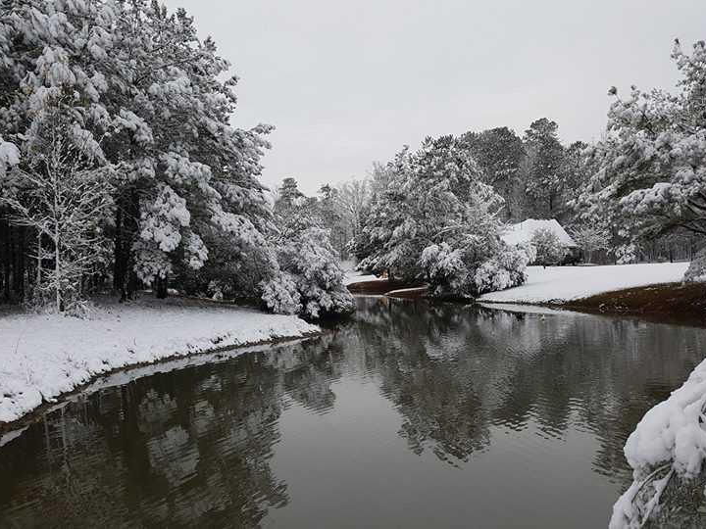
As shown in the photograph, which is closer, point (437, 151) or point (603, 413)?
point (603, 413)

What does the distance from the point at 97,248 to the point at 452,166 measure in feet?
91.8

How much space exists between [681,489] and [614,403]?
6.66 meters

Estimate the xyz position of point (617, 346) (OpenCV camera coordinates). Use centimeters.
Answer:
(800, 249, 1554)

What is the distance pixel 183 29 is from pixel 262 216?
8.75 meters

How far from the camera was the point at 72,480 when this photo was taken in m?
6.35

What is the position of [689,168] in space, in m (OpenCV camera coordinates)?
(12.93, -3.68, 19.87)

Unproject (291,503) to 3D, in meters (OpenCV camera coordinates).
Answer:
(-0.74, 2.85, 5.88)

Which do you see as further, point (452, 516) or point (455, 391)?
point (455, 391)

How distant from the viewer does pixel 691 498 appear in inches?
147

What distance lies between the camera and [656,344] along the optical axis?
15.5 meters

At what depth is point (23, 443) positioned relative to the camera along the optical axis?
760cm

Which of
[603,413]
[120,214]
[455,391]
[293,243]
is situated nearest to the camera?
[603,413]

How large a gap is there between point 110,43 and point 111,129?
9.94 feet

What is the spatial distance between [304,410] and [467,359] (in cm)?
632

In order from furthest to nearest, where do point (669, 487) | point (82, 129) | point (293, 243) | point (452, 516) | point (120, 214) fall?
1. point (293, 243)
2. point (120, 214)
3. point (82, 129)
4. point (452, 516)
5. point (669, 487)

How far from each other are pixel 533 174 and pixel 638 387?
57630 mm

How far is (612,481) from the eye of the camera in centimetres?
642

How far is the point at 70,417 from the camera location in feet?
29.4

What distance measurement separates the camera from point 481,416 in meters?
9.18

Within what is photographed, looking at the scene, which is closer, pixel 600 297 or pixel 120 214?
pixel 120 214

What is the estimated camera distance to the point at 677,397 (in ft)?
12.6

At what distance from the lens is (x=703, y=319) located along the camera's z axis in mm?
19834
